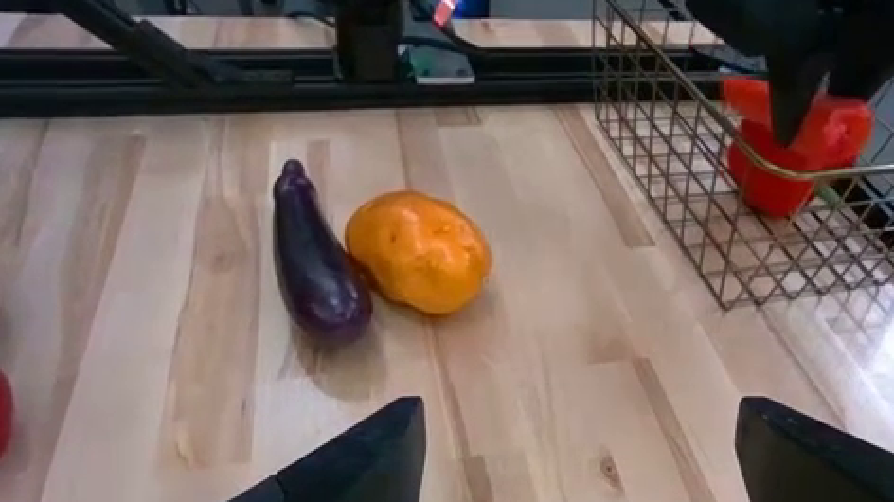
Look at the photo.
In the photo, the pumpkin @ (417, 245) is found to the left of the gripper.
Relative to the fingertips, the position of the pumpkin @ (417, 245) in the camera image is higher.
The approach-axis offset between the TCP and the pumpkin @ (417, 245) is 234 mm.
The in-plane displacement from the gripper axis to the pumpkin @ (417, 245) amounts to 77 mm to the left and 22 mm down.
